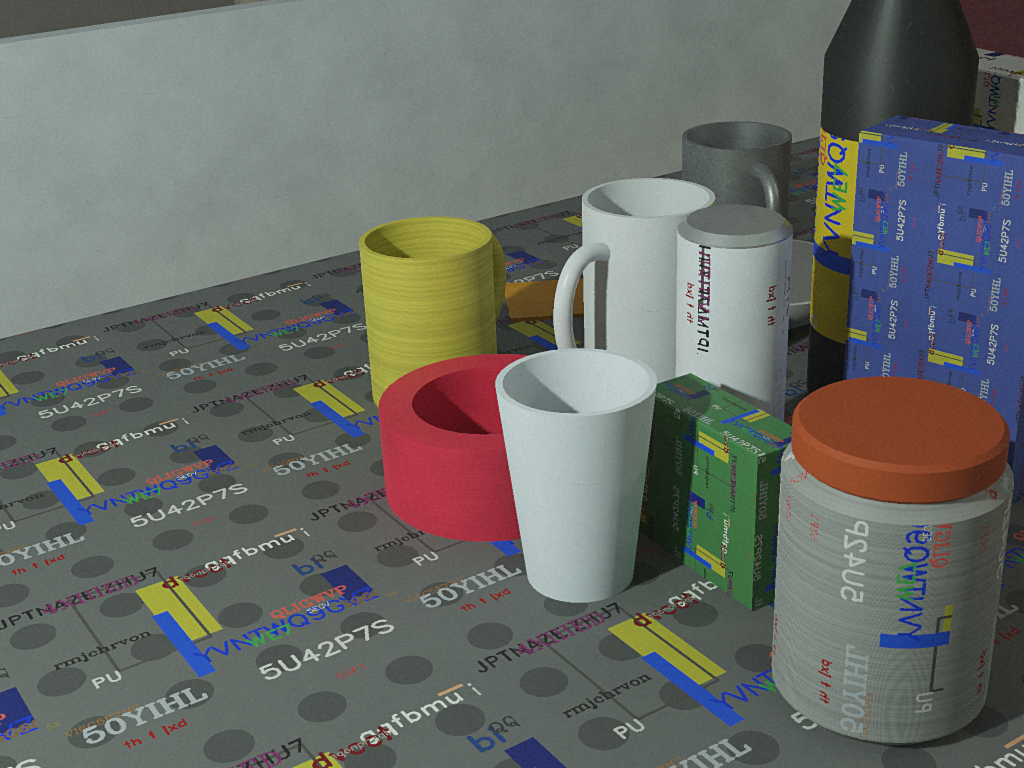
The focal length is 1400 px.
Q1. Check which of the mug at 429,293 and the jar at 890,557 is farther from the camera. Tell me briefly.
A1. The mug is the farther one.

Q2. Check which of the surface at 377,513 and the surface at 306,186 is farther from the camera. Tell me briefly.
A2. The surface at 306,186 is the farther one.

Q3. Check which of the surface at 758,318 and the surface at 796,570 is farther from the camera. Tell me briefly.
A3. The surface at 758,318 is the farther one.

